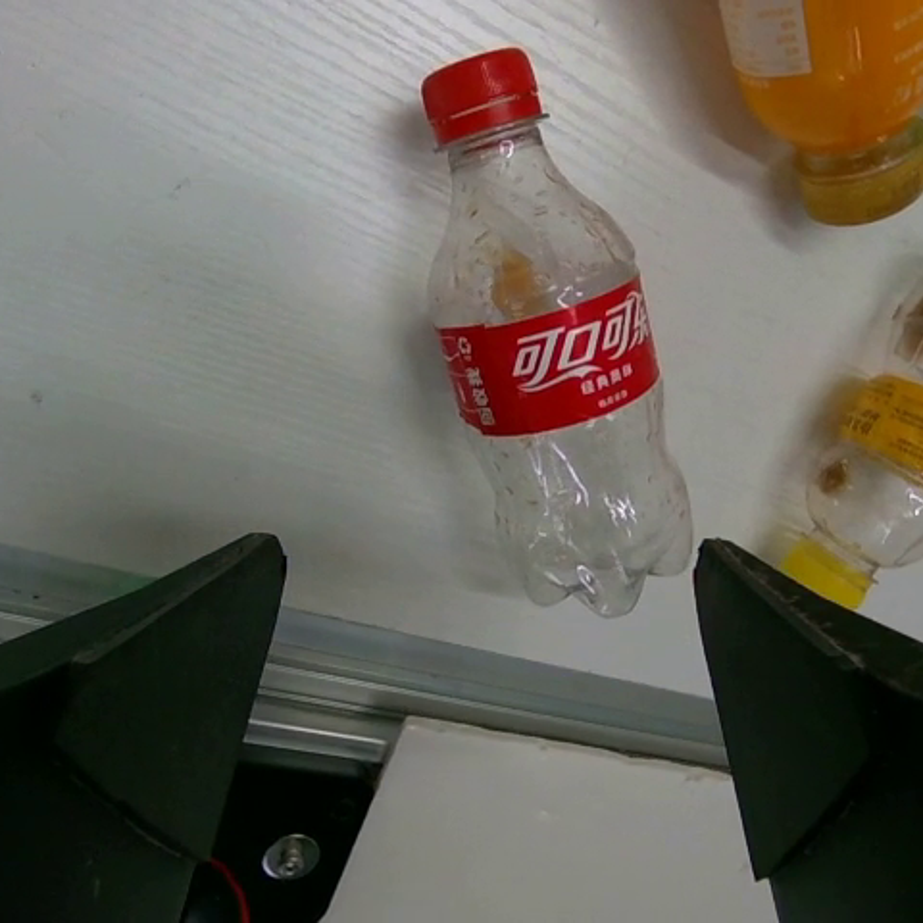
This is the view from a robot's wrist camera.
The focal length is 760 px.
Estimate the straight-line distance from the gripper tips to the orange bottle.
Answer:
16.5 centimetres
